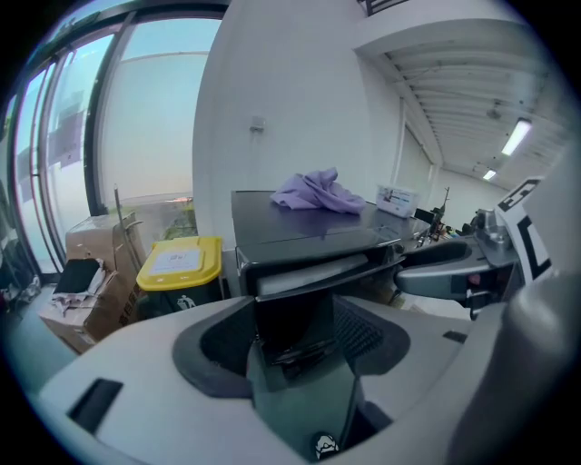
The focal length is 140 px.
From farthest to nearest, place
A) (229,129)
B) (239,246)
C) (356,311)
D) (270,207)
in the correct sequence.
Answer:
(229,129) > (270,207) > (239,246) > (356,311)

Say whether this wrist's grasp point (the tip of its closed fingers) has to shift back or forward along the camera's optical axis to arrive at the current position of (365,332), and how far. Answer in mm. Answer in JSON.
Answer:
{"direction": "back", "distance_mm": 54}

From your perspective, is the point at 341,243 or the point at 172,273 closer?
the point at 341,243

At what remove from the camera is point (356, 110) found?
965 mm

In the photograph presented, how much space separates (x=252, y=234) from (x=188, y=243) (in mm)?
659

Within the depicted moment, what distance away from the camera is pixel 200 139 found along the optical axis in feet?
1.88

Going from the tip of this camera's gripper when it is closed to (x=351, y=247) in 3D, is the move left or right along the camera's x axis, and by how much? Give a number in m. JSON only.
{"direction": "right", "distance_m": 0.066}

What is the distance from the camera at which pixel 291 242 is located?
163mm

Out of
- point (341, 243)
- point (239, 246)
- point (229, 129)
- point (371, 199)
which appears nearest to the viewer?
point (239, 246)

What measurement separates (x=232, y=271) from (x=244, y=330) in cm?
80.4

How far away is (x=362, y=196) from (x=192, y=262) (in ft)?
5.32

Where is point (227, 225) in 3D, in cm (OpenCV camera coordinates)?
(-41.7, -3.3, 82.3)

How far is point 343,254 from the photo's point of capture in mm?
157

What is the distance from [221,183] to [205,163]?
0.15 m

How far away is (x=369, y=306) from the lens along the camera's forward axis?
0.216ft

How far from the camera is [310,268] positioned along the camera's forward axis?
153 mm

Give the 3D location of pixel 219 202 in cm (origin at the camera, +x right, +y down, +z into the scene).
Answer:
(-44.3, -17.3, 75.6)

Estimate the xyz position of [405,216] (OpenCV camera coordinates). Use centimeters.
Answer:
(36.4, -4.6, 36.8)

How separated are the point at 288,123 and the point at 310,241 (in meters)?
0.95

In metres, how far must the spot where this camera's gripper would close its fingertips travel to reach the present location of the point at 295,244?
0.06

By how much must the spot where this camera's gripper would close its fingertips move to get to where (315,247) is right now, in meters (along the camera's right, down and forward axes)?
(0.018, -0.034, 0.046)

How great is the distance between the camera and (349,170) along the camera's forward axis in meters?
1.19

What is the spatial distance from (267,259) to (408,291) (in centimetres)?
15.4

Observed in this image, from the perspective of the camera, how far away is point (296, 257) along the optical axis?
0.14m

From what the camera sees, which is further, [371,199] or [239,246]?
[371,199]

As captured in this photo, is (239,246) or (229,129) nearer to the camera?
(239,246)

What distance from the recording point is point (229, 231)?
0.84m
